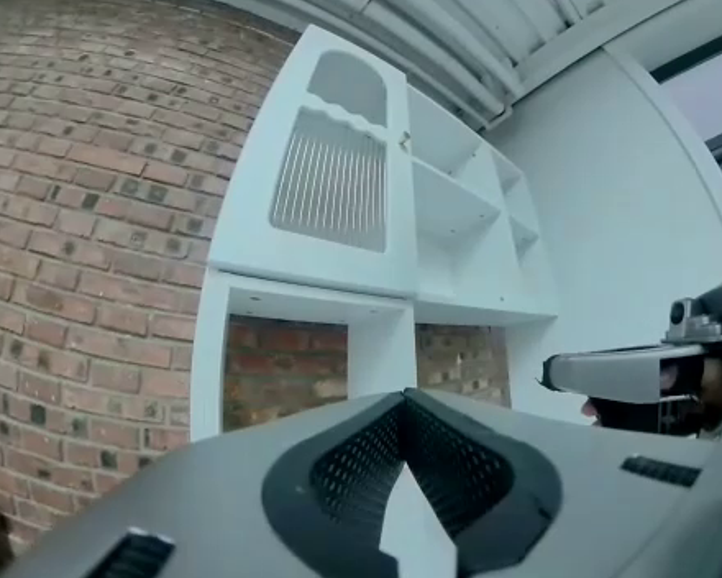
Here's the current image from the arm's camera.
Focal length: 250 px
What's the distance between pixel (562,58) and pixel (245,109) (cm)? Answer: ~175.4 cm
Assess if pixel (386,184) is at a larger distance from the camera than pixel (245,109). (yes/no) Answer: no
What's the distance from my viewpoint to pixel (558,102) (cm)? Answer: ~94.4 cm
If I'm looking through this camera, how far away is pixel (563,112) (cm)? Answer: ~92.4 cm
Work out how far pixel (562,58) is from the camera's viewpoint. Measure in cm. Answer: ~80.3 cm
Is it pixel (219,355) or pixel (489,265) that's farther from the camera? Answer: pixel (489,265)
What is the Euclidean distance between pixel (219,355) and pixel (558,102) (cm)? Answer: ~189.5 cm
